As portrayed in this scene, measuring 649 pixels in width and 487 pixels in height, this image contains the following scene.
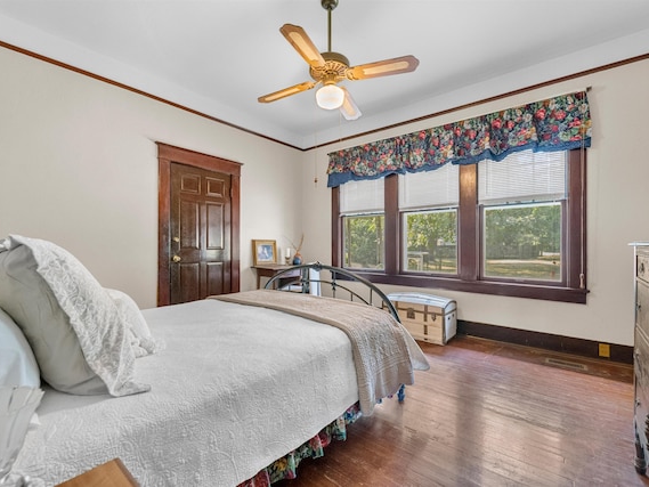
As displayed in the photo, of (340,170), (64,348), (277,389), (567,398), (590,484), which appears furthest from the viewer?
(340,170)

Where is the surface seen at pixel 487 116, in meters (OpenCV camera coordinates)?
(1.78, -1.38, 3.32)

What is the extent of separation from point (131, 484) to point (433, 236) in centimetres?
380

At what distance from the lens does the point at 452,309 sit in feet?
11.3

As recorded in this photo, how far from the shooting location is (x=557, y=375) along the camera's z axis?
2.50 metres

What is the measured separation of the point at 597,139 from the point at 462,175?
117 cm

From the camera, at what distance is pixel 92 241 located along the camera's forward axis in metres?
2.84

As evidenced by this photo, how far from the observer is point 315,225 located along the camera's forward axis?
4.96 m

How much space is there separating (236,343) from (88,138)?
8.97ft

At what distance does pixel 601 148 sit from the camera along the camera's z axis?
279 cm

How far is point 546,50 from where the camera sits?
2.84m

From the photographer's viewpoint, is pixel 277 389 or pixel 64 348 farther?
pixel 277 389

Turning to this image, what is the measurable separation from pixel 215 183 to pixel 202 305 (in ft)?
6.82

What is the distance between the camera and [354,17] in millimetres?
2369

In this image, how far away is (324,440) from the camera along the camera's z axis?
4.86ft

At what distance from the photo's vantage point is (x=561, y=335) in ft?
9.81

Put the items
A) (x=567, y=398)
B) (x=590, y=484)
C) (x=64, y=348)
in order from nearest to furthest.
(x=64, y=348)
(x=590, y=484)
(x=567, y=398)

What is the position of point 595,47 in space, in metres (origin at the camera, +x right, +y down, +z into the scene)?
(2.46, -1.78, 2.78)

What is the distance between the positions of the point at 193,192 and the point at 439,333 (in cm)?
325

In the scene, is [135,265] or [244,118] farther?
[244,118]

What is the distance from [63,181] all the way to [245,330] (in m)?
2.44

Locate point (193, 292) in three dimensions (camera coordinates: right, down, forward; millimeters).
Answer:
(-1573, 588, 3598)

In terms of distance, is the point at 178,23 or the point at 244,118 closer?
the point at 178,23
